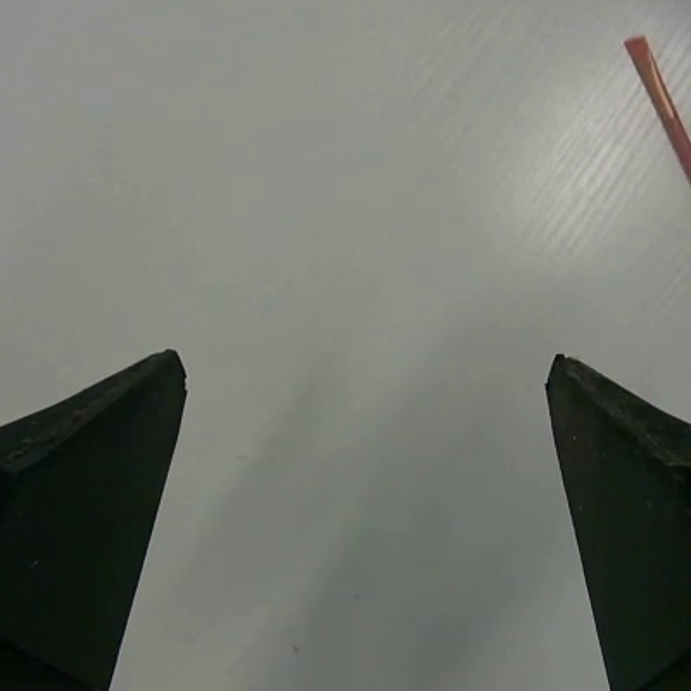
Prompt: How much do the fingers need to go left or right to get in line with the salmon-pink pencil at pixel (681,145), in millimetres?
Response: The left/right displacement of the salmon-pink pencil at pixel (681,145) relative to the tool tip is 128 millimetres to the right.

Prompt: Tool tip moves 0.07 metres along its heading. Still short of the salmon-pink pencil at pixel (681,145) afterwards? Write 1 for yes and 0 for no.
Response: 1

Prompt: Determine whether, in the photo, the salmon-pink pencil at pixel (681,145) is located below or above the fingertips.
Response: In the photo, the salmon-pink pencil at pixel (681,145) is above the fingertips.

